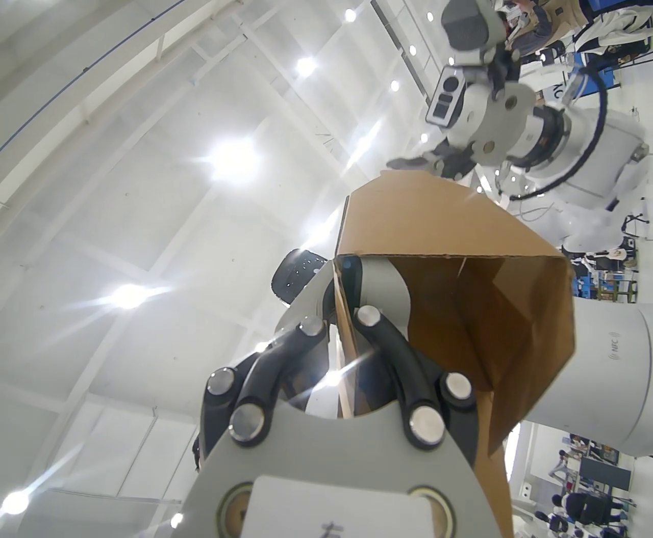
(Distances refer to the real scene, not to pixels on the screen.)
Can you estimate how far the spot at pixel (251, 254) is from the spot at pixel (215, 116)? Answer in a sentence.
Measured point to point, the spot at pixel (215, 116) and the spot at pixel (251, 254) are 2.11 m apart.
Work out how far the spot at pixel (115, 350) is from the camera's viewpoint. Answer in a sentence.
In camera coordinates, the spot at pixel (115, 350) has a depth of 3.31 m.
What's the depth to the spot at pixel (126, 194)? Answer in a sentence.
The depth at the spot at pixel (126, 194) is 3.07 m.
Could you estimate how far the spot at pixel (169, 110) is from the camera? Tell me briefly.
The spot at pixel (169, 110) sits 3.14 m from the camera.
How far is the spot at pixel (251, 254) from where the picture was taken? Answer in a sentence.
The depth at the spot at pixel (251, 254) is 3.95 m.
